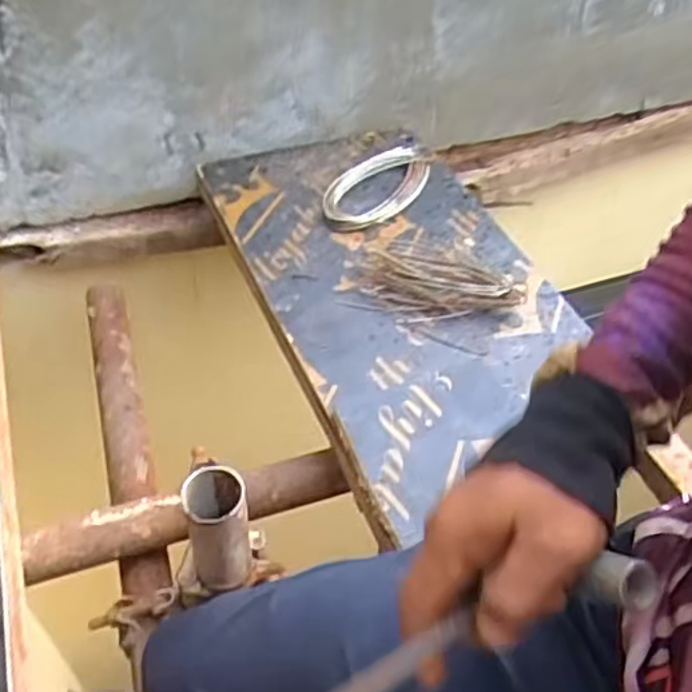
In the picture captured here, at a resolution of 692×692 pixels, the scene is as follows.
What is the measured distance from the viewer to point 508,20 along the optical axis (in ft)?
3.308

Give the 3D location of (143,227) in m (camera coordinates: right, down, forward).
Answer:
(-0.273, -0.160, 1.027)

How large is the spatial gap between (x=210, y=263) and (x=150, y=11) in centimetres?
32.6

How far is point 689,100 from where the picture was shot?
1235 mm

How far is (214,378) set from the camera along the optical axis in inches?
43.84

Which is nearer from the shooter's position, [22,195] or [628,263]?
[22,195]

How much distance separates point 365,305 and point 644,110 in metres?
0.701

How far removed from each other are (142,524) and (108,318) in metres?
0.333

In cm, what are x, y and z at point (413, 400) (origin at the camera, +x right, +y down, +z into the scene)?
(6.2, 5.0, 69.5)

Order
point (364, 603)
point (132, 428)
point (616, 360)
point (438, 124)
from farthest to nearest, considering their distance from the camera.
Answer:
point (438, 124) > point (132, 428) > point (364, 603) > point (616, 360)

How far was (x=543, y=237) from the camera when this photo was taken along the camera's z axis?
1358 millimetres

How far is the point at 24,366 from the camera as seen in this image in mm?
1127

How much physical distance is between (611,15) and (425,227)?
47.3 centimetres

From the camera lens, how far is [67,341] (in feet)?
3.678

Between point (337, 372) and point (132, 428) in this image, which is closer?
point (337, 372)

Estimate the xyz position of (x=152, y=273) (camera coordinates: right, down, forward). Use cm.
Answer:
(-25.7, -9.7, 101.3)

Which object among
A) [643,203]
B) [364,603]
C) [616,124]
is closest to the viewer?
[364,603]

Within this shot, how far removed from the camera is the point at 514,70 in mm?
1068

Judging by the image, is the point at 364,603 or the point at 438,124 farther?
the point at 438,124

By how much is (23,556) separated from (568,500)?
0.508 meters

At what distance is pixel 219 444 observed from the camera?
117.1 cm

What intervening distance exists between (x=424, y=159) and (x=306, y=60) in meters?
0.195

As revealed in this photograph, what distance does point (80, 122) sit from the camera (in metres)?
0.908
